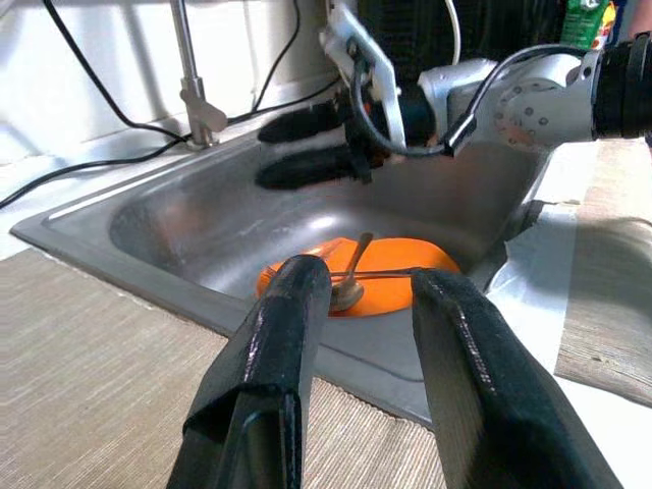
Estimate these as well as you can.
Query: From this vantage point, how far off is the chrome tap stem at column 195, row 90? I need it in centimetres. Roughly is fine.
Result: 52 cm.
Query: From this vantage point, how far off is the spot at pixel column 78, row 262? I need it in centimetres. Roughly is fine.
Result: 32 cm.
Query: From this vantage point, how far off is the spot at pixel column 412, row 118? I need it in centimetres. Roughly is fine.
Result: 31 cm.
